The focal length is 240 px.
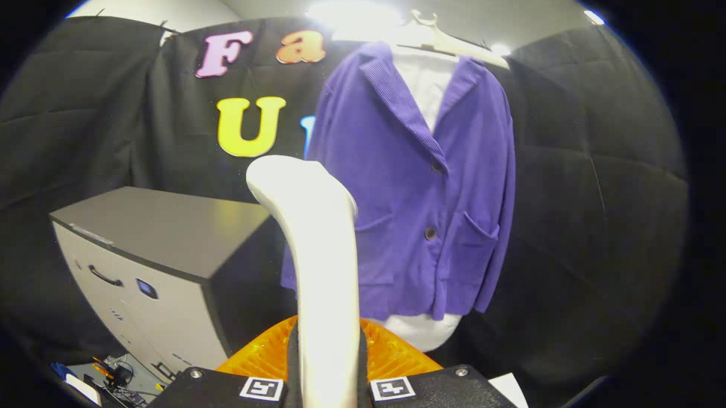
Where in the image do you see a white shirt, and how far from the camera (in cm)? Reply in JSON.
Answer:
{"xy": [430, 81], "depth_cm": 40.7}

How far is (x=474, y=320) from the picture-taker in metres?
0.867

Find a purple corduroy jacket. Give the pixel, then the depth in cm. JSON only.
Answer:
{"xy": [423, 190], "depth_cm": 42.3}

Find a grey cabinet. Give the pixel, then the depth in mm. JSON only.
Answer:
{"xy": [164, 272], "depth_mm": 226}

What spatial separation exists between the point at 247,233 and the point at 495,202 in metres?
0.453

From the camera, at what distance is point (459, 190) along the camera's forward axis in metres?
0.425

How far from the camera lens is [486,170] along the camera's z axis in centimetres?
42.4

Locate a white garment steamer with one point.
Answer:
(321,272)

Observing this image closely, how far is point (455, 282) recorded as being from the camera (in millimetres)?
461

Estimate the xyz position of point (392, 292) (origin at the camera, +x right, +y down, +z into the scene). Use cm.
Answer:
(6.2, 19.7, 44.9)

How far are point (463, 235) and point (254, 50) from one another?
1183 millimetres

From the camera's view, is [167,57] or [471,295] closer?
[471,295]

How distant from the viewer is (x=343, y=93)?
0.406 meters

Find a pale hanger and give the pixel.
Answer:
(451, 39)

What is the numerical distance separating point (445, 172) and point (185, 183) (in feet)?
3.287

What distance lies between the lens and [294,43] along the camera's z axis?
34.51 inches

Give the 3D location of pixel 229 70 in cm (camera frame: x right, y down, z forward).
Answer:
(-56.7, -70.6, 82.3)

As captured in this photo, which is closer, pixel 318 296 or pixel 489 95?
pixel 318 296

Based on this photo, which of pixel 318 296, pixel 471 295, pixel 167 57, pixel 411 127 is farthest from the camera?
pixel 167 57

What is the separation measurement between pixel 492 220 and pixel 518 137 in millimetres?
697

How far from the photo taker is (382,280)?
1.474 feet

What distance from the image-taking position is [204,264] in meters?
0.253
